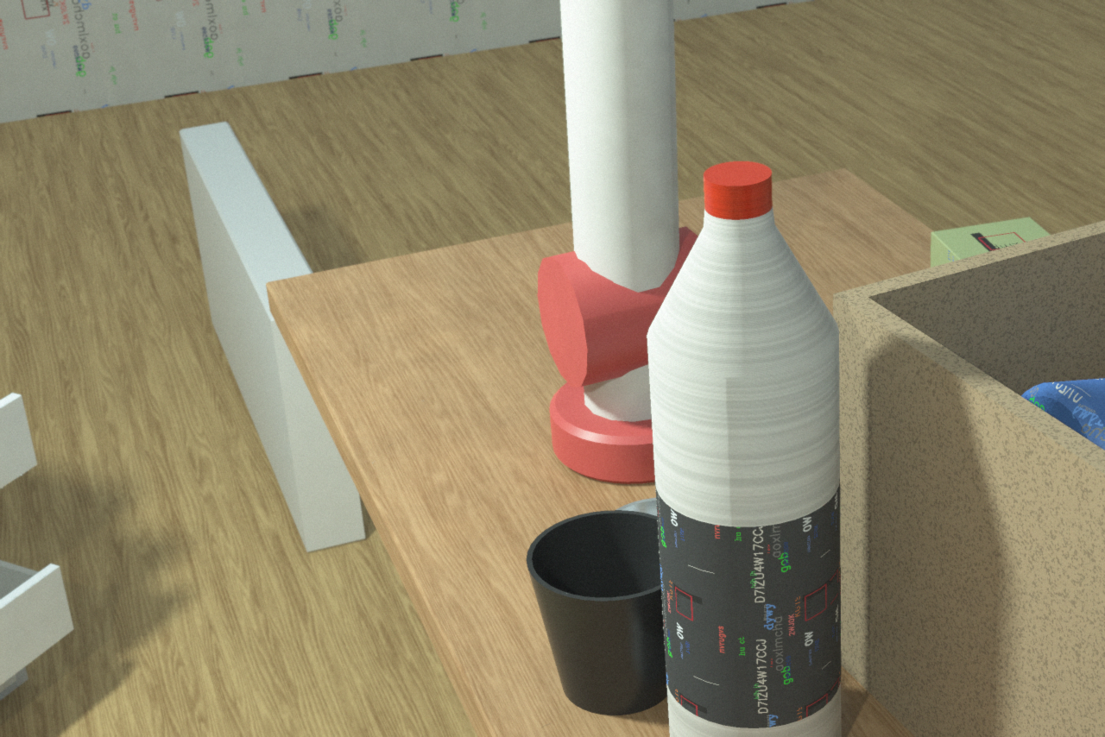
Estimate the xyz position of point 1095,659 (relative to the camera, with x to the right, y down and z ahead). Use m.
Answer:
(0.230, 0.123, 0.794)

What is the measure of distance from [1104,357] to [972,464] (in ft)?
0.639

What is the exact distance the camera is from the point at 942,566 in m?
0.893

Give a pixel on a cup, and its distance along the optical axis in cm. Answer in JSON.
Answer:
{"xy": [604, 631], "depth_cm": 95.9}

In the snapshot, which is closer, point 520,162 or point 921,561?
point 921,561

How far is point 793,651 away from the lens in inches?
35.30

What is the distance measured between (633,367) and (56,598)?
3.185 feet

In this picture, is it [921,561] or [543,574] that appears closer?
[921,561]

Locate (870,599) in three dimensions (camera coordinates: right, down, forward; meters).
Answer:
(0.164, 0.119, 0.969)

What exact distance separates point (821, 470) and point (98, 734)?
1.335 metres

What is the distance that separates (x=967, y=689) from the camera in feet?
2.953

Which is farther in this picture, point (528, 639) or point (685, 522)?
point (528, 639)

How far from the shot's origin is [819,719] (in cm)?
92.5

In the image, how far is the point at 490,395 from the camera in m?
1.331

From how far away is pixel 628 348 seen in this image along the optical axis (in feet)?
3.842

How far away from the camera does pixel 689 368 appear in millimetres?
835

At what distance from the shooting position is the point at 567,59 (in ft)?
3.648

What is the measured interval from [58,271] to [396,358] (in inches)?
74.61
